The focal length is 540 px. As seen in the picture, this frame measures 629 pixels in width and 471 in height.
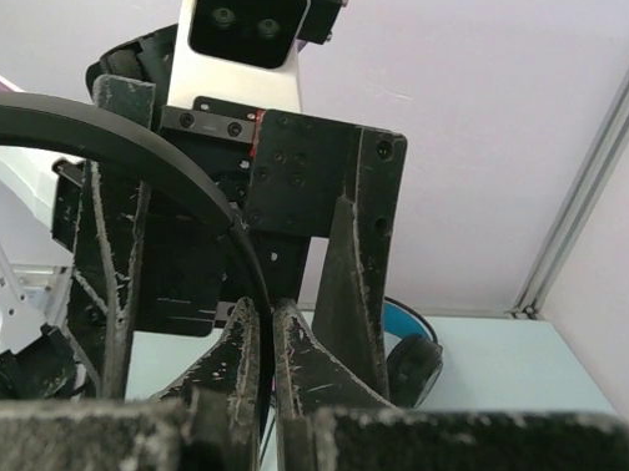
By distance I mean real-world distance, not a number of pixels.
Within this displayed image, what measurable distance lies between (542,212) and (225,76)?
2.581 ft

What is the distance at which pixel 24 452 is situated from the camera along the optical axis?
0.031 metres

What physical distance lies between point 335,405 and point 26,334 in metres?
0.507

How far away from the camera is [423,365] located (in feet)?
2.177

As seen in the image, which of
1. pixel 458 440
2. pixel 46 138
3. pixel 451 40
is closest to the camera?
pixel 458 440

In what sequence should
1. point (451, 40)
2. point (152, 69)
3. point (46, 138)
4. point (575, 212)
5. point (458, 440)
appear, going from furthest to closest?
point (575, 212) > point (451, 40) > point (152, 69) > point (46, 138) > point (458, 440)

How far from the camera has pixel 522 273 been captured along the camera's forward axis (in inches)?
38.08

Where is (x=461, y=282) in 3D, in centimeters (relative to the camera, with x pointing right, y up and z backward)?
(25.3, -8.2, -96.1)

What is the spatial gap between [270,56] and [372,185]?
7.0 cm

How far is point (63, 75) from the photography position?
673 mm

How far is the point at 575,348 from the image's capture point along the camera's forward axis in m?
0.881

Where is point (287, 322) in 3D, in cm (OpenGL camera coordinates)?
(-0.6, -1.9, -12.0)

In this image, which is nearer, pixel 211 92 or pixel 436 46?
pixel 211 92

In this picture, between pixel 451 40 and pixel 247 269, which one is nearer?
pixel 247 269

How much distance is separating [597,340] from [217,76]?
798 millimetres

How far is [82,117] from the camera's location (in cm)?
10.9

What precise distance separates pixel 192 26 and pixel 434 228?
722 millimetres

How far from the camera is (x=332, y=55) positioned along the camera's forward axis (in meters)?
0.712

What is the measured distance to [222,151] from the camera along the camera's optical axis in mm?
224

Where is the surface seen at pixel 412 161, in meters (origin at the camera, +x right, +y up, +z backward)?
(0.143, 0.110, -0.816)

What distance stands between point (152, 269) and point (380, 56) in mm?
584

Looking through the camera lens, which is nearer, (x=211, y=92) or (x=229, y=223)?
(x=229, y=223)

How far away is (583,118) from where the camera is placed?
0.816m
